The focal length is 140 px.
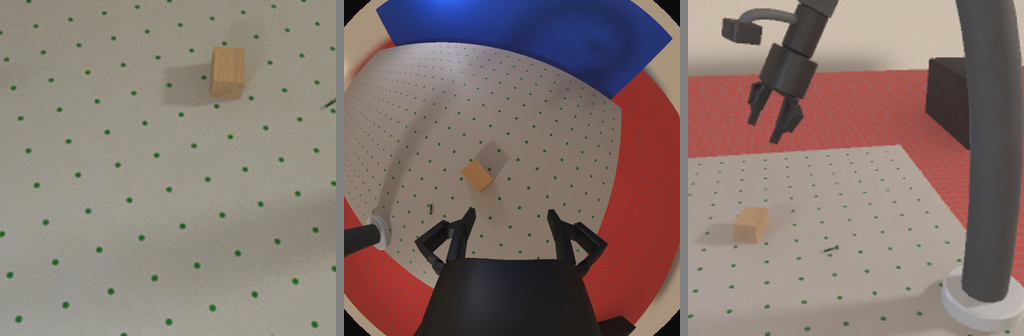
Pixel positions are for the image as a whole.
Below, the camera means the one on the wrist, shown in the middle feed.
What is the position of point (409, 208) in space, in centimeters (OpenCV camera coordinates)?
(-21.8, 8.6, 22.5)

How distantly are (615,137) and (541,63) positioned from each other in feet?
0.989

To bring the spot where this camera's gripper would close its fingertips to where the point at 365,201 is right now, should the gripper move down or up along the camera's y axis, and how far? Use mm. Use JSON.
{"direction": "down", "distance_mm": 48}

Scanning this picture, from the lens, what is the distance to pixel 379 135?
245mm

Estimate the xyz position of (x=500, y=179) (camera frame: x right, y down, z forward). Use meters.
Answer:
(-0.020, 0.022, 0.251)

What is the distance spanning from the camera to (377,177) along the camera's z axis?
0.227m

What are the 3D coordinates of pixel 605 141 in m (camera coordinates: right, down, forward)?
(0.236, -0.066, 0.285)

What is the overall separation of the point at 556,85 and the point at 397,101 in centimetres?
45.6

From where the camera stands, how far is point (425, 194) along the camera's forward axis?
0.234 meters

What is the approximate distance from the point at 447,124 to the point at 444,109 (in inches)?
1.79

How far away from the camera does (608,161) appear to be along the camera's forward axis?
0.906ft

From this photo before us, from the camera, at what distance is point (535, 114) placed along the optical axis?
0.922 feet

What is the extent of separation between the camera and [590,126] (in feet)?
0.946

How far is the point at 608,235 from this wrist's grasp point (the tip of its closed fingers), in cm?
144.2

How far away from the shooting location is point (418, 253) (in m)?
0.208

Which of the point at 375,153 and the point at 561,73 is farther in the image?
the point at 561,73

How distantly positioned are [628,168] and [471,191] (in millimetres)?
1641

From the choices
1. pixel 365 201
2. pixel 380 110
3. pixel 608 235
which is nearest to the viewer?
pixel 365 201

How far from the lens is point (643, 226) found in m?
1.037

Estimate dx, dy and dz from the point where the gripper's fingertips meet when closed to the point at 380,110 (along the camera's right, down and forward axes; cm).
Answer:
(-41.5, -22.5, 13.5)

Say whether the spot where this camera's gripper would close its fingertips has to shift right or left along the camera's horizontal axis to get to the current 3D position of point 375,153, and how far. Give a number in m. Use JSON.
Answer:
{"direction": "left", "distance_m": 0.370}

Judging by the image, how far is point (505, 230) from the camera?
23.4cm

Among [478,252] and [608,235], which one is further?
[608,235]

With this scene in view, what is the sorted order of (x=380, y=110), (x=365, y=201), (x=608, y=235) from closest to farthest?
(x=365, y=201) < (x=380, y=110) < (x=608, y=235)

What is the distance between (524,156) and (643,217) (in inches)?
75.77

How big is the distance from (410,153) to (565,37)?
574mm
